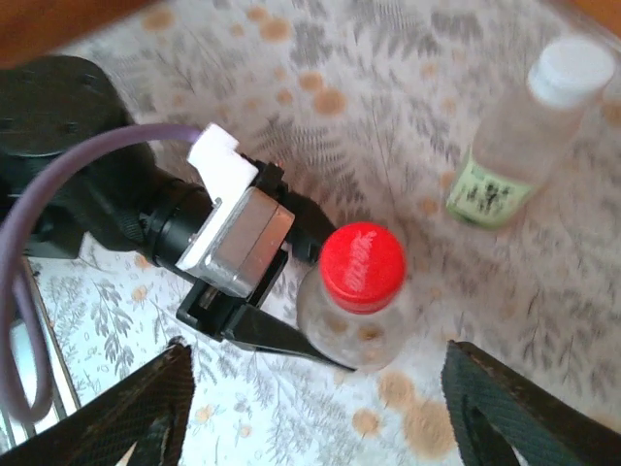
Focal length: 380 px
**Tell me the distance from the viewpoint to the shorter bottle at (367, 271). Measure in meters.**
About 0.121 meters.

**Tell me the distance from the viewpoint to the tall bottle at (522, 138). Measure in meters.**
About 0.249 meters.

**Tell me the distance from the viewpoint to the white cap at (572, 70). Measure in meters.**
About 0.207 meters.

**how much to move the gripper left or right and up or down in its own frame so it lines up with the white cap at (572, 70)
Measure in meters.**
0.142 meters to the right and 0.061 meters up.

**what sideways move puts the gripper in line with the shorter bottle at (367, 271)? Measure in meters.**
0.016 meters to the right.

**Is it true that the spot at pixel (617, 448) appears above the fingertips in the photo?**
No.

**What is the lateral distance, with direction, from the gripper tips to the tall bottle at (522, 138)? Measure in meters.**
0.137 meters to the right.

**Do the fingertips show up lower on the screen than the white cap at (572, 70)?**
Yes.

